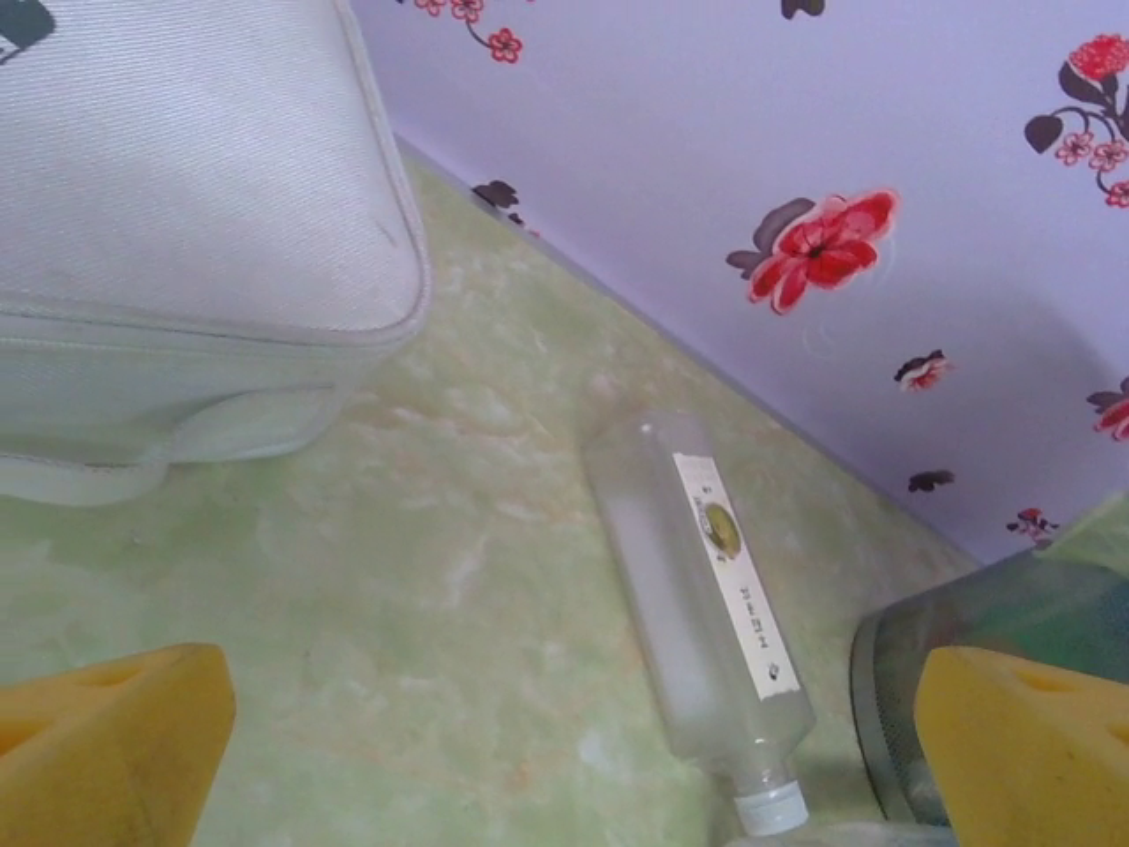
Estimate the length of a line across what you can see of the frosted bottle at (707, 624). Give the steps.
Actual size: about 6.7 cm
Endpoints: (640, 647), (769, 604)
Size in pixels = sqrt((769 - 640)^2 + (647 - 604)^2) = 136 px
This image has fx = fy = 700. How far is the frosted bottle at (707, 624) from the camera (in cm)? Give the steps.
Distance from the camera = focal length * actual size / size in pixels = 700 * 6.7 / 136 = 34.5 cm
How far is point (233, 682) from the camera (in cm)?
23.3
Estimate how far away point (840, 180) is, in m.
0.462
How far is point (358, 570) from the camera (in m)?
0.281
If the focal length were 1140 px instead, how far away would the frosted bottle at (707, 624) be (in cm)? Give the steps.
Distance from the camera = focal length * actual size / size in pixels = 1140 * 6.7 / 136 = 56.2 cm
